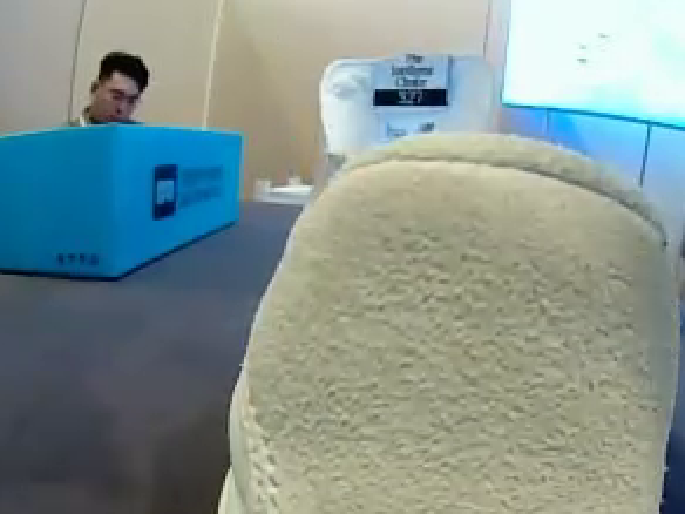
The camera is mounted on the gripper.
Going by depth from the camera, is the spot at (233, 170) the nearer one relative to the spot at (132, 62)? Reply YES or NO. YES.
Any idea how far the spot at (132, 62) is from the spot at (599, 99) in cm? 171.9
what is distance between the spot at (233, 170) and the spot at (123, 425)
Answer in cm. 57.0
